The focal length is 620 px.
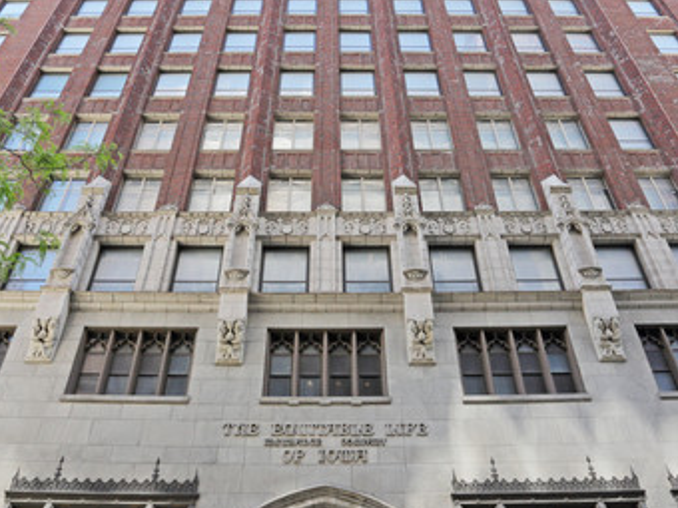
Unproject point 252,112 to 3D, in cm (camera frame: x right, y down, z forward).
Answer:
(-388, -635, 2687)

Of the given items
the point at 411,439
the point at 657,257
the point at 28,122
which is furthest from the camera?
the point at 657,257

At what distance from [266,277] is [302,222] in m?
2.61

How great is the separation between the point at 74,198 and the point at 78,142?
12.2 feet

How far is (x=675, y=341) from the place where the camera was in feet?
68.8

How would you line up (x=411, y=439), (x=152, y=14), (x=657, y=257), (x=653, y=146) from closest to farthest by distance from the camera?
1. (x=411, y=439)
2. (x=657, y=257)
3. (x=653, y=146)
4. (x=152, y=14)

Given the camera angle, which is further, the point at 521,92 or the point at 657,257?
the point at 521,92

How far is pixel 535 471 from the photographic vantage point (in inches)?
710

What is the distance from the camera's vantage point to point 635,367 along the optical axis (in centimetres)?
1980

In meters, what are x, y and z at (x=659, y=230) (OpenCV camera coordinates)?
(11.98, -0.99, 23.61)

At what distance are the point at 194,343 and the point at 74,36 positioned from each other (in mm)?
20660

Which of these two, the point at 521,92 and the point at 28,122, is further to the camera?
the point at 521,92

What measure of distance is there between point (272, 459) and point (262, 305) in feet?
15.9

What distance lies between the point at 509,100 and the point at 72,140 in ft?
65.6

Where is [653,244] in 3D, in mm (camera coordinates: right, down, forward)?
(11553, -464, 23248)

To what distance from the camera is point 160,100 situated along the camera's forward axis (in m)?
28.1

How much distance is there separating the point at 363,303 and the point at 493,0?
21.7 m

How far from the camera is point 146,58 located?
2930cm

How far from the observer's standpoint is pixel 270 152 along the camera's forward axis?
26.0 metres

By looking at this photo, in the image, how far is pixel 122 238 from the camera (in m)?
22.7

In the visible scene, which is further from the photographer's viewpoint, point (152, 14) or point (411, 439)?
point (152, 14)

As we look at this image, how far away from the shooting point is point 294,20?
32.1 metres

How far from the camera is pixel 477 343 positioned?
20.6 metres
